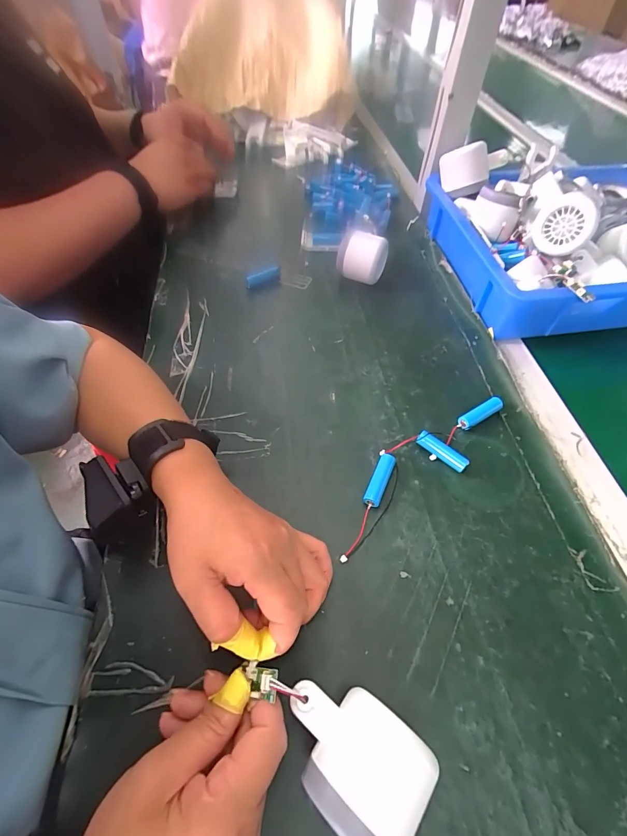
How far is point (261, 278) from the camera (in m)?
0.490
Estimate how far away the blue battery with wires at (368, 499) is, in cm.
30.9
